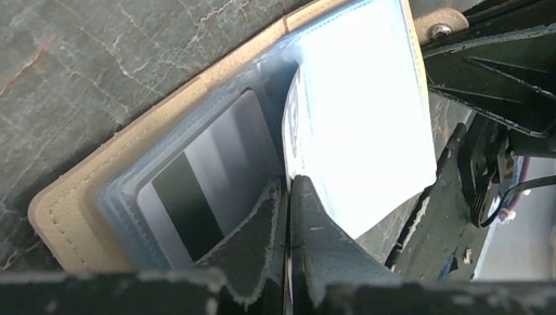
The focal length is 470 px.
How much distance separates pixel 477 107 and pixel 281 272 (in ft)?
0.56

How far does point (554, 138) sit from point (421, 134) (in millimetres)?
64

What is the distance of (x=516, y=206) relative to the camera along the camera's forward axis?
475mm

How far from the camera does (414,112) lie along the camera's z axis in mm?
198

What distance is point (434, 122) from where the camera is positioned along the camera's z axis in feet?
0.94

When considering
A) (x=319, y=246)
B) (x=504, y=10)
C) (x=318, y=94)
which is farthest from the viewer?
(x=504, y=10)

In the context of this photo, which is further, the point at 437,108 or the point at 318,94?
the point at 437,108

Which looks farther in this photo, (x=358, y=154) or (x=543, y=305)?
(x=358, y=154)

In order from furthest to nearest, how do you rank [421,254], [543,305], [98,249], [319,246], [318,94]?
[421,254] > [318,94] > [98,249] > [319,246] > [543,305]

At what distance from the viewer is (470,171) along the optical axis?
1.067ft

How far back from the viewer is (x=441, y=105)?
292 mm

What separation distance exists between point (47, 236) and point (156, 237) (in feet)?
0.08

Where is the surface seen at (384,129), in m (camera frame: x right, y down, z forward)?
(0.044, -0.012, 0.192)

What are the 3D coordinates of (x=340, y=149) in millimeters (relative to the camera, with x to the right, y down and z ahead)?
(25, -3, 183)

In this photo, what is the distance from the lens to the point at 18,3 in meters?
0.10

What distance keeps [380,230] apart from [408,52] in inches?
3.71

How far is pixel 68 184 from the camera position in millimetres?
106

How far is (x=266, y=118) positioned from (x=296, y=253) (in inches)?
2.90

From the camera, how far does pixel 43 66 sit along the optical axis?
0.10m

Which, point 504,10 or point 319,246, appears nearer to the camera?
point 319,246

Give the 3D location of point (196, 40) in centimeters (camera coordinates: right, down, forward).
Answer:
(-2.3, -3.4, 13.5)

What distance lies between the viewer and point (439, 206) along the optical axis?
11.84 inches

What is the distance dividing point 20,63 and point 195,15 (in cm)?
5.1
